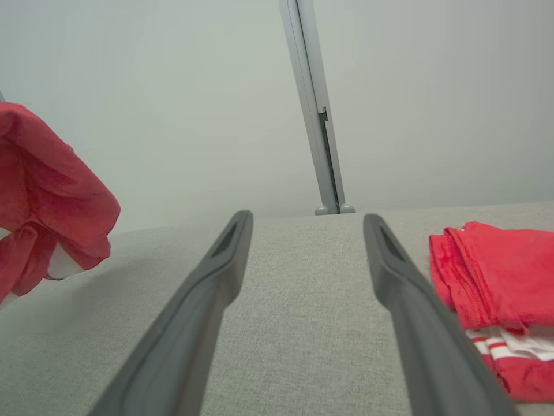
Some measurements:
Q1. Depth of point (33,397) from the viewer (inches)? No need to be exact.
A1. The depth is 11 inches.

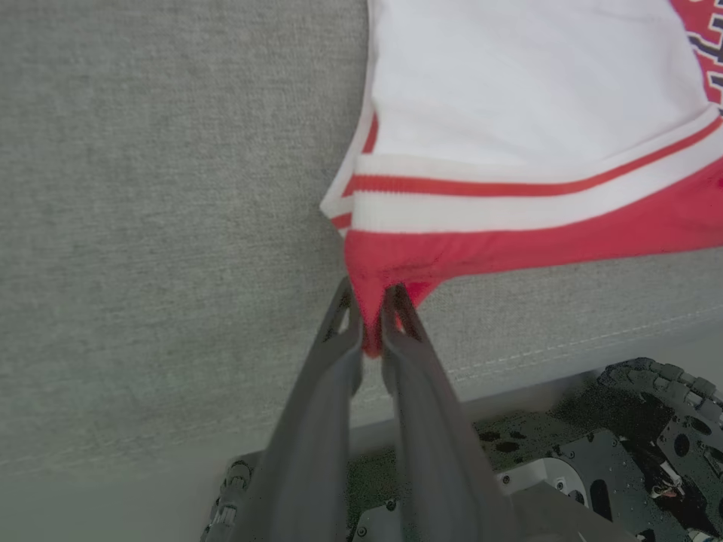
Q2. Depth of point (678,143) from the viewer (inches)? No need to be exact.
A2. The depth is 6 inches.

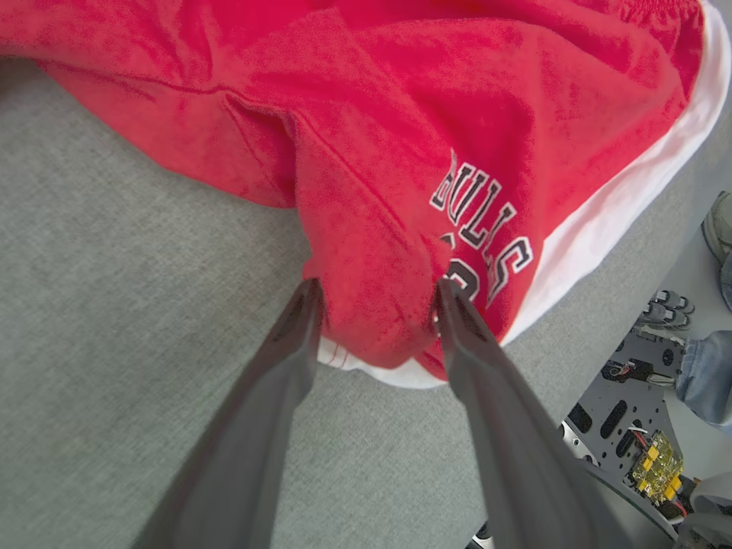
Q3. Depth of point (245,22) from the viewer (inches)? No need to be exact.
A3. The depth is 5 inches.

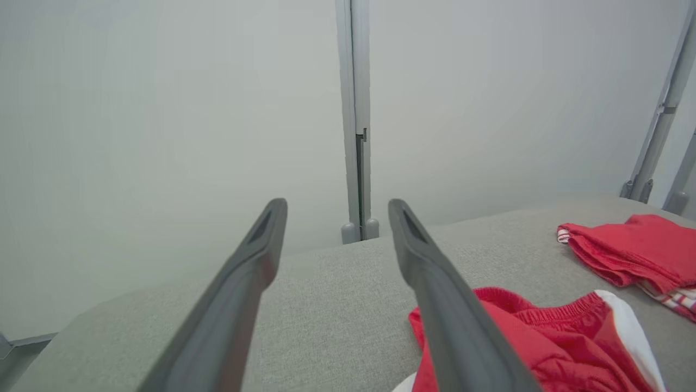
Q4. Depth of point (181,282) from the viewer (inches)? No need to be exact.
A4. The depth is 17 inches.

